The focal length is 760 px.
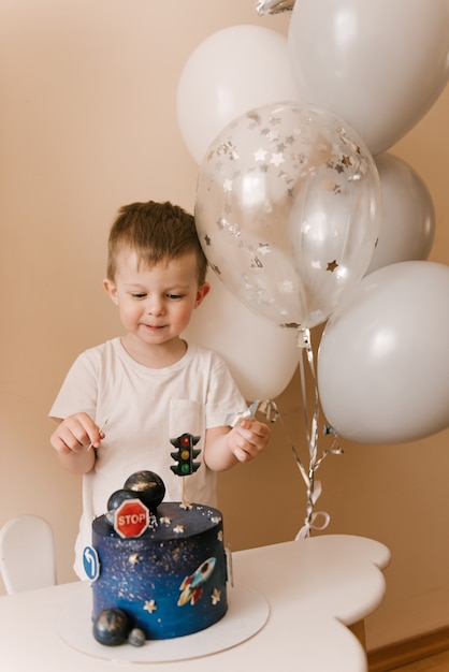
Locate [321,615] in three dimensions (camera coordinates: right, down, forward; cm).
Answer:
(11, 32, 86)

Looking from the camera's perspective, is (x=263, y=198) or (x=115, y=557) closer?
(x=115, y=557)

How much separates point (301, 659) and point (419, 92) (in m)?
0.77

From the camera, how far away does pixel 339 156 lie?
1.01 metres

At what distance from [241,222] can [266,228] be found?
36 mm

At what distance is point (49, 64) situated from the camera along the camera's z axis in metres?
1.29

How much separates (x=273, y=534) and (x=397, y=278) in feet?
2.30

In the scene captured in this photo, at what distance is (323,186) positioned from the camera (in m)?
1.01

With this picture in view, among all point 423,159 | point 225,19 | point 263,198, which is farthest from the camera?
point 423,159

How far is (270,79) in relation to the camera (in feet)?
3.88

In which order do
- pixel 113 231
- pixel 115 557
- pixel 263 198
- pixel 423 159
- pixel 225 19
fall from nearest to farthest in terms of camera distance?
pixel 115 557 → pixel 263 198 → pixel 113 231 → pixel 225 19 → pixel 423 159

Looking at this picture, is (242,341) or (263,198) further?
(242,341)

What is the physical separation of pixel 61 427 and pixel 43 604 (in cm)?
23

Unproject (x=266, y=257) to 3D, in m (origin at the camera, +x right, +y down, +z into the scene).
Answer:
(0.06, -0.11, 1.02)

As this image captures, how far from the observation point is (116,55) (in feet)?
4.41

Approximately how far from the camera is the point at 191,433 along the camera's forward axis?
48.3 inches

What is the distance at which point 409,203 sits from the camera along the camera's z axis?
47.4 inches

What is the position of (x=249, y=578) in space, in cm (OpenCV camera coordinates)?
(3, 31, 98)

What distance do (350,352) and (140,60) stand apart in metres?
0.68

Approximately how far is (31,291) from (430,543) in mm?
1101

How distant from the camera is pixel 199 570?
0.82m

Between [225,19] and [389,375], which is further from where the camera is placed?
[225,19]

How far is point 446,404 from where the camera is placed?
104cm
